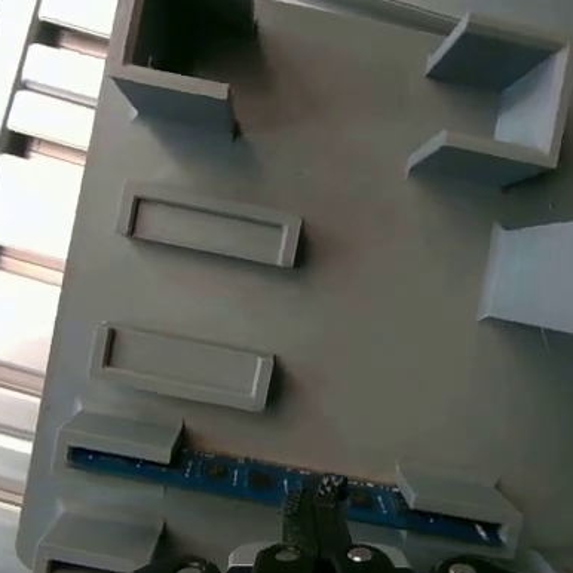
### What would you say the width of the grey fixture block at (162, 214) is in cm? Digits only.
1.7

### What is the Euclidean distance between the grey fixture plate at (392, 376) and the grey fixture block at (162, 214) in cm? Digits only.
9.4

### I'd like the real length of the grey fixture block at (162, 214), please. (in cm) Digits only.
5.8

